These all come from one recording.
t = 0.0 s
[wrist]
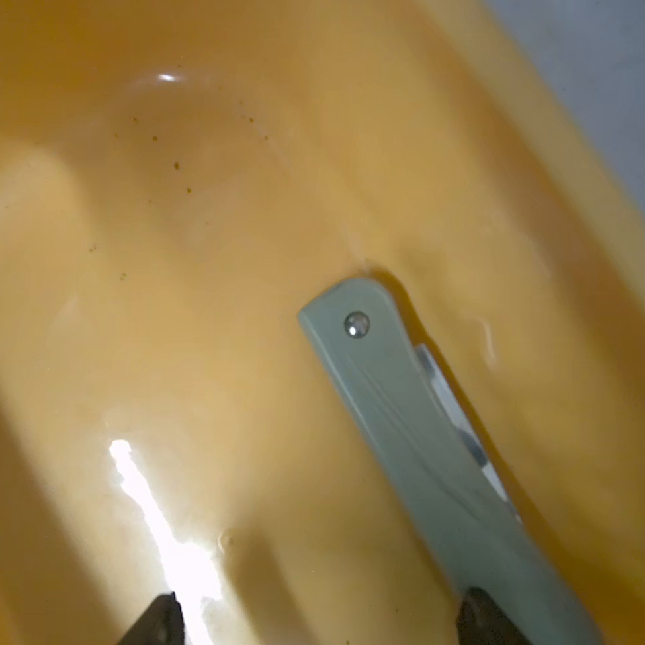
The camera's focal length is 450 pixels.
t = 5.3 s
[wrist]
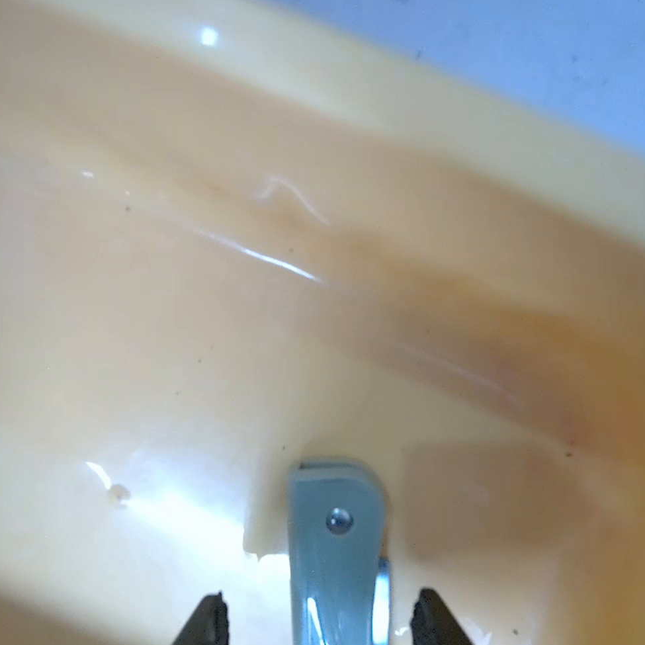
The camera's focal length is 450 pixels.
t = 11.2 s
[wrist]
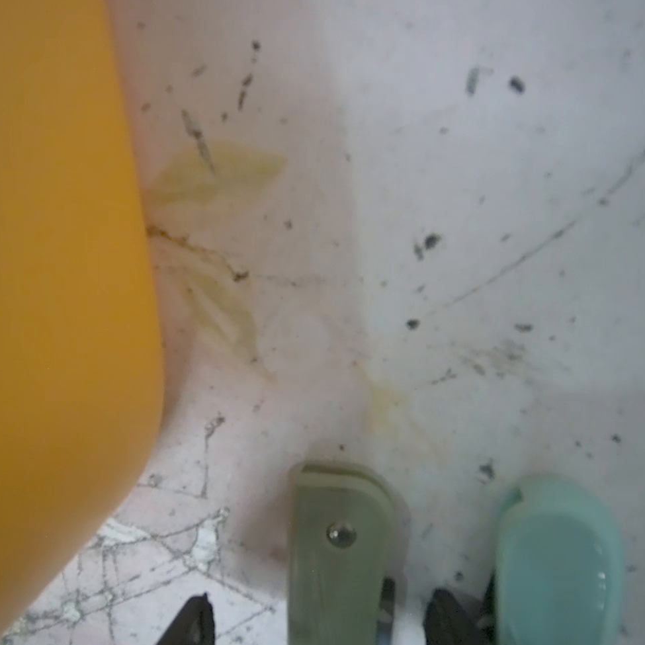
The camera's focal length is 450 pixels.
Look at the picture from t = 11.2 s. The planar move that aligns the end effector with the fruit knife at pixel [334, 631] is 4 mm right and 0 mm down.
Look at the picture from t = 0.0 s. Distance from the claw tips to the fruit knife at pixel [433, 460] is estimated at 42 mm.
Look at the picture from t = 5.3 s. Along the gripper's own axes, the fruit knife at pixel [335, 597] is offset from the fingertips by 4 mm right, 2 mm up and 4 mm forward.
